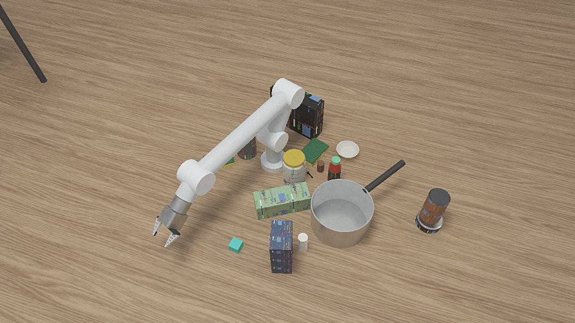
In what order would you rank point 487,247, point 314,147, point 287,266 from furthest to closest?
point 314,147 > point 487,247 > point 287,266

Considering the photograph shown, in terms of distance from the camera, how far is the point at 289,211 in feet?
4.46

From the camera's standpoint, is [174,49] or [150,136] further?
[174,49]

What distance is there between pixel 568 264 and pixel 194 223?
1.21 metres

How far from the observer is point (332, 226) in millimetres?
1335

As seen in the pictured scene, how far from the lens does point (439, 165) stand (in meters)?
1.50

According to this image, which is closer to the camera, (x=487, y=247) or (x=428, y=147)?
(x=487, y=247)

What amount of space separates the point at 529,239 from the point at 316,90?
100.0 cm

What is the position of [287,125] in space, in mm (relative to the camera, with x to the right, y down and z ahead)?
(-1, -146, 1626)

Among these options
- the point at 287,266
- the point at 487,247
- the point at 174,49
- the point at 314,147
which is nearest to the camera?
the point at 287,266

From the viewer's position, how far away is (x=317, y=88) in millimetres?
1783

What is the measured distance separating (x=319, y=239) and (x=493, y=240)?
568 mm

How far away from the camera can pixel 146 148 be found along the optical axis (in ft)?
5.15

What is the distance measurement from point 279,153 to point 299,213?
0.23m

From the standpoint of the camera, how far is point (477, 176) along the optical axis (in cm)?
146.2

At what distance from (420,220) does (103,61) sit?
162.0 cm

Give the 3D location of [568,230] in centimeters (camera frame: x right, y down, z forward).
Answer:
(93.6, 22.9, 131.8)

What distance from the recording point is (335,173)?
138.7cm

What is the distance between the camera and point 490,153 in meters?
1.53

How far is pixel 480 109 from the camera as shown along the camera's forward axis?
1.68 meters

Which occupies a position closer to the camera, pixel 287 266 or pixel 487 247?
pixel 287 266

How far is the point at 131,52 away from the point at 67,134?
1.858 ft

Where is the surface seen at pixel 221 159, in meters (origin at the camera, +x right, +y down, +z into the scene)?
(-0.197, -0.005, 1.174)
